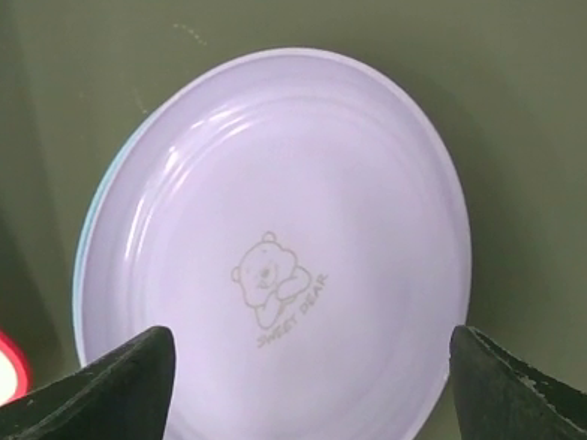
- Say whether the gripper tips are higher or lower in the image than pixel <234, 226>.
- In the image, the gripper tips appear lower than pixel <234, 226>.
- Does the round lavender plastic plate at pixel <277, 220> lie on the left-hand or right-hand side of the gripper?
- Left, as far as I can tell.
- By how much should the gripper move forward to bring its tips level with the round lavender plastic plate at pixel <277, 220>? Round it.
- 11 cm ahead.
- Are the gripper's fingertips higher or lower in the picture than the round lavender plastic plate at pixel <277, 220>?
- The gripper's fingertips are lower in the picture.
